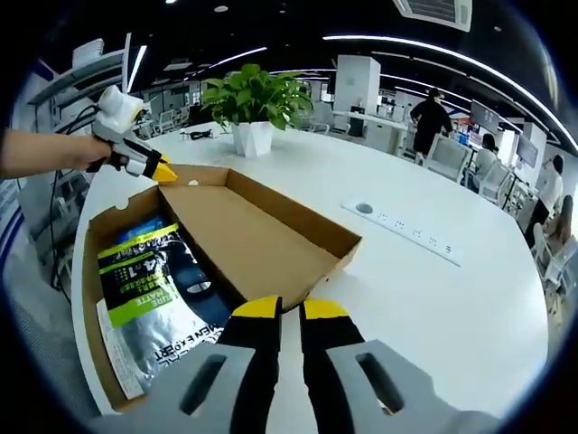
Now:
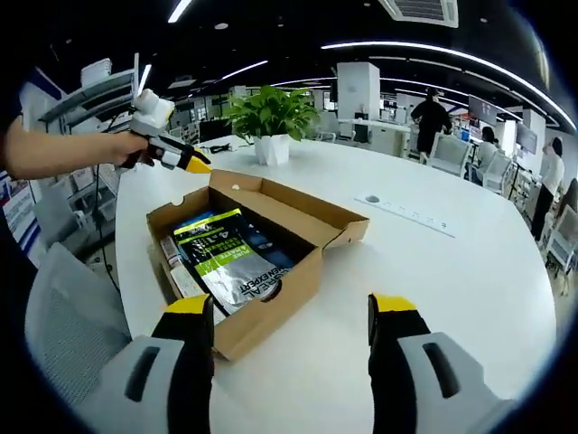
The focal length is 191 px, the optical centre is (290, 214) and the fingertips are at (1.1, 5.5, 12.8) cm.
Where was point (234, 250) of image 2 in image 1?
[155, 294]
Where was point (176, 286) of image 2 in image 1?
[100, 327]
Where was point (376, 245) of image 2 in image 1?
[362, 275]
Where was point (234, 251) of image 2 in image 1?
[154, 295]
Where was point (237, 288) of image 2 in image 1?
[152, 355]
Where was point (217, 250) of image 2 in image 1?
[134, 291]
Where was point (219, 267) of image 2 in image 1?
[133, 318]
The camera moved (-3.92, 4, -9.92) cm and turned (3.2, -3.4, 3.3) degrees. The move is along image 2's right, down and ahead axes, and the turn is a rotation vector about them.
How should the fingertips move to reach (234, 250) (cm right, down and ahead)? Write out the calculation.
In image 1: (155, 294)
Lens distortion: too large to triangulate
Depth by eye ≈ 23.0 cm
Right of the camera ≈ -7.1 cm
Down from the camera ≈ 4.6 cm
From the fingertips = (right, down, depth) - fingertips = (-7.1, 4.6, 23.0) - (1.1, 5.5, 12.8) = (-8.2, -0.9, 10.2) cm
Would the fingertips close on that exact spot? no
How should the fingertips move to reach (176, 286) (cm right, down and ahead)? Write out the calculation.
In image 1: (100, 327)
Lens distortion: too large to triangulate
Depth by eye ≈ 19.0 cm
Right of the camera ≈ -13.9 cm
Down from the camera ≈ 8.7 cm
From the fingertips = (right, down, depth) - fingertips = (-13.9, 8.7, 19.0) - (1.1, 5.5, 12.8) = (-15.0, 3.2, 6.2) cm
Would the fingertips close on that exact spot? no
